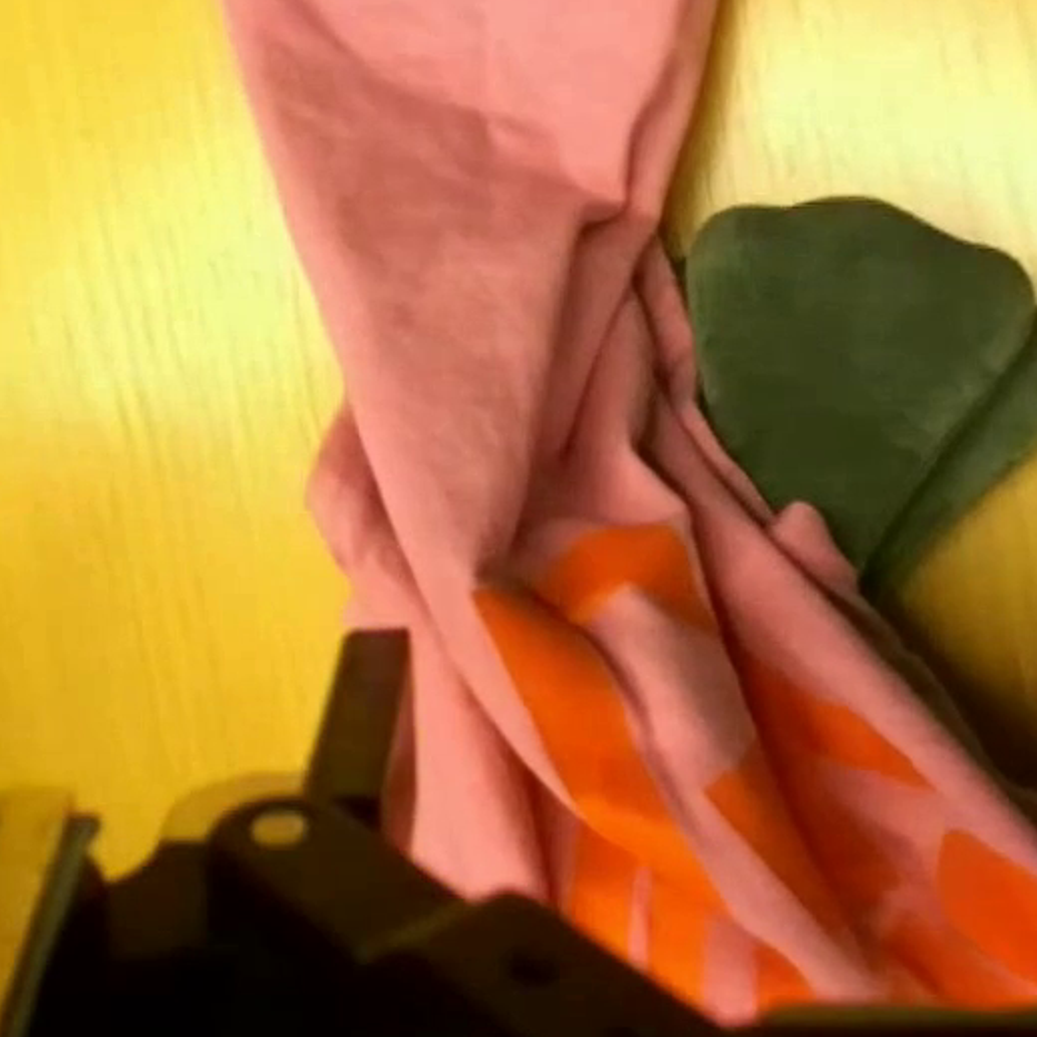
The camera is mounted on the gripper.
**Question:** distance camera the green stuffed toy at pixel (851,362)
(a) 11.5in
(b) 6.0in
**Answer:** a

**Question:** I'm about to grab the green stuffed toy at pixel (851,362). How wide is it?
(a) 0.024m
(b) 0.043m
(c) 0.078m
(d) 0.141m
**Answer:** c

